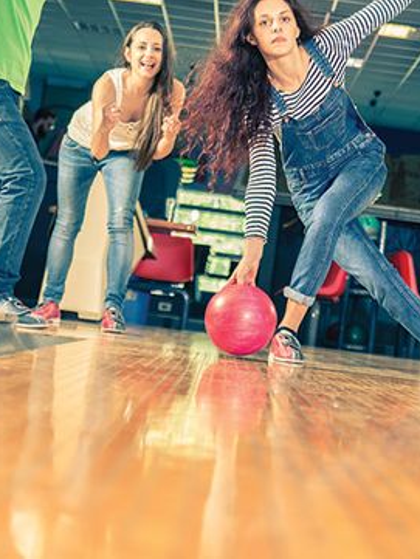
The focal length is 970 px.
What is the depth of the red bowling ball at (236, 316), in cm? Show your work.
Opposite edges: (240, 284), (240, 356)
True size ~ 21.1 cm
Size in pixels = 356 - 284 = 72 px
Depth = focal length * true size / size in pixels = 970 * 21.1 / 72 = 284.3 cm
